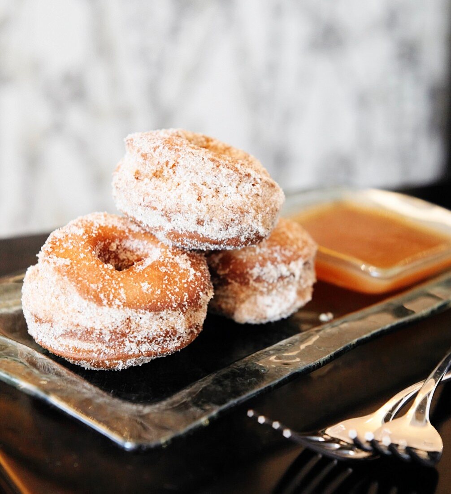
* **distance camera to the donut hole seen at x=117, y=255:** 363mm.
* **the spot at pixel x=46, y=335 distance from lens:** 336mm.
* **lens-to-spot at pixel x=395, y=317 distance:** 388mm.
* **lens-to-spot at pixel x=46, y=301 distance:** 333mm.
